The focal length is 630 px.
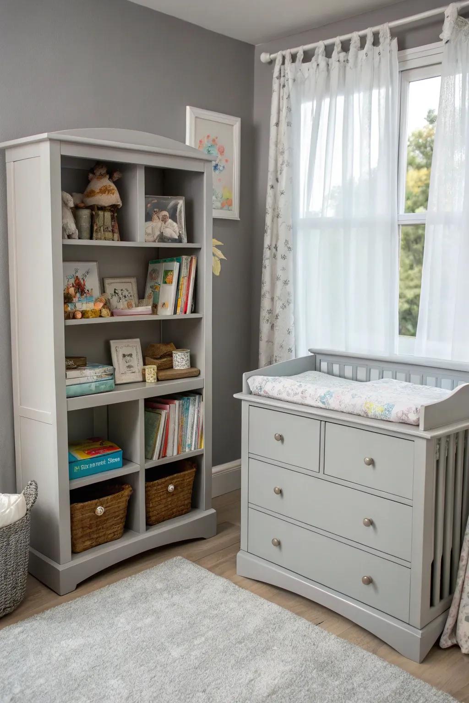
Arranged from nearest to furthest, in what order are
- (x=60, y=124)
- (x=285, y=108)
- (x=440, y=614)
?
1. (x=440, y=614)
2. (x=60, y=124)
3. (x=285, y=108)

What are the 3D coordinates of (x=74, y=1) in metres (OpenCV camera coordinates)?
(-0.67, -1.46, 2.60)

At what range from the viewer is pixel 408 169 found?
2883mm

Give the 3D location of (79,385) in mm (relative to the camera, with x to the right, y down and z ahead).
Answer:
(-600, 130, 2422)

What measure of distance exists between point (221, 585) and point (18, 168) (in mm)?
1789

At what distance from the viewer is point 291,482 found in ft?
7.77

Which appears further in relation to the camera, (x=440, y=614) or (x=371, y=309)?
(x=371, y=309)

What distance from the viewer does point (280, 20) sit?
3.05 meters

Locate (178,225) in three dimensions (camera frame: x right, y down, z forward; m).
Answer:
(-0.25, -0.56, 2.77)

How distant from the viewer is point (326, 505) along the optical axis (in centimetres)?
226

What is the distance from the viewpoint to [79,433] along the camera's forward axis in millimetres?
2764

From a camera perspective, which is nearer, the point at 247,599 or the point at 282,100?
the point at 247,599

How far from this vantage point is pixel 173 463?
3.00 meters

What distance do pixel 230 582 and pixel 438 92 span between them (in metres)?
2.26

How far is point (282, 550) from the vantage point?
2.42 metres

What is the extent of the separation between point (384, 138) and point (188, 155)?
88 cm

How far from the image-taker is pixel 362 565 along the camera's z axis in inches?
84.7

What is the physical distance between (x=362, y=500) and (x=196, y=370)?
40.9 inches

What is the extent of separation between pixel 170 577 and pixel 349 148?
2.06 meters

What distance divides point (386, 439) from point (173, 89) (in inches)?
79.3

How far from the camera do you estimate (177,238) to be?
2.77 metres

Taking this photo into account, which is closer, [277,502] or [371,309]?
[277,502]

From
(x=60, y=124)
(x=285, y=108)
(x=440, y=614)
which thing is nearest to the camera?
(x=440, y=614)
